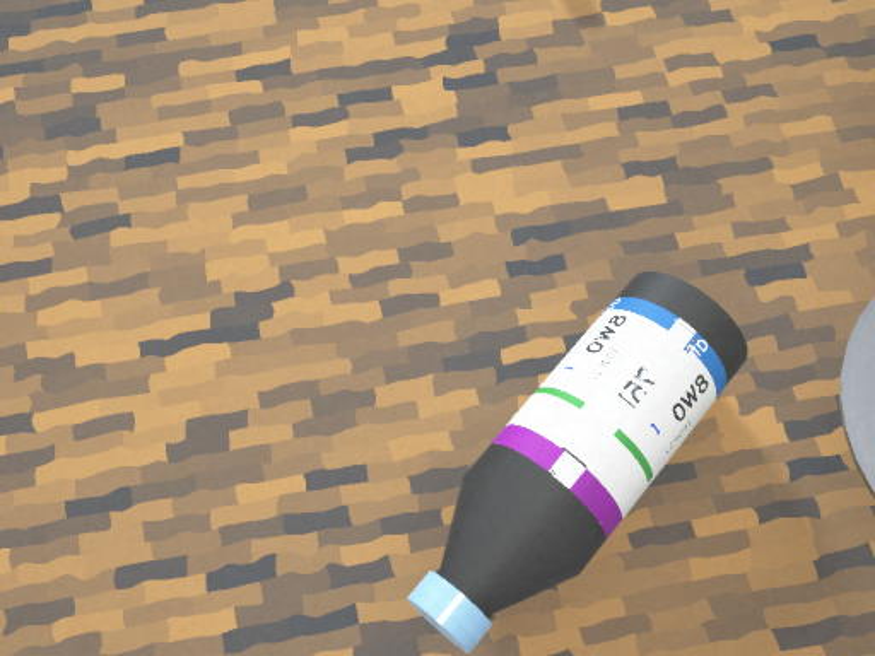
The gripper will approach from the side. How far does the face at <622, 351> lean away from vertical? 69°
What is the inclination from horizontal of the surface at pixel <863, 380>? 44°
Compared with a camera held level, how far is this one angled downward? 68°
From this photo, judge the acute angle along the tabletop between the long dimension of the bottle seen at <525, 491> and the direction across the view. 50°
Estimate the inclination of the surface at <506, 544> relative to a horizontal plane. 26°
